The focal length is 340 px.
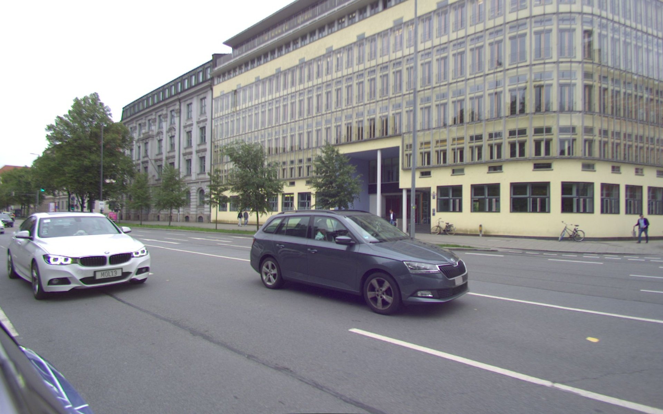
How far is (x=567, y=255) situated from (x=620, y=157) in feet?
44.2

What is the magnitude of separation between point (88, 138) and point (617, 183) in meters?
64.1

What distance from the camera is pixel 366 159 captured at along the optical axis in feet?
116

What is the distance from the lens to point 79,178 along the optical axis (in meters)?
50.3

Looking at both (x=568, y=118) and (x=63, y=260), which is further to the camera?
(x=568, y=118)

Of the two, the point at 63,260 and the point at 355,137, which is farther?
the point at 355,137

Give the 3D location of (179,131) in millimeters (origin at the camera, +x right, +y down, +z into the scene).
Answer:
(-22795, -11181, 53493)

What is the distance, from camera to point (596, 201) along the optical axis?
2164cm

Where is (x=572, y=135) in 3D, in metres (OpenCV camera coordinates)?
(15.16, -4.24, 21.25)

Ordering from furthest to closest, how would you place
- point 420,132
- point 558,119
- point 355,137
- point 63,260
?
point 355,137 → point 420,132 → point 558,119 → point 63,260

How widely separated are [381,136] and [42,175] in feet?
160

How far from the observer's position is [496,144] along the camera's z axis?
23207 mm

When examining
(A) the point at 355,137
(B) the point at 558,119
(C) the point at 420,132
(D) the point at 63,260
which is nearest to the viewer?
(D) the point at 63,260

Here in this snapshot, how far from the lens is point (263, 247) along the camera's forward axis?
21.5 ft

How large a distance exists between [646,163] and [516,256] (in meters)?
18.4

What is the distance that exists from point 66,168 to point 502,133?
182 ft

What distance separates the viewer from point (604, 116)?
2208 centimetres

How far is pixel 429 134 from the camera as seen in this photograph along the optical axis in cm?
2633

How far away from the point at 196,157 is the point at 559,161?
4421cm

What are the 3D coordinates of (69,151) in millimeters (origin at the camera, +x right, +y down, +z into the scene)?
(-36845, -7587, 49485)

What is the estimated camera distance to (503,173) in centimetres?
2277

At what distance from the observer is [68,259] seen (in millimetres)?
6590

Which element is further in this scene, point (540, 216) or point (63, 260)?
point (540, 216)
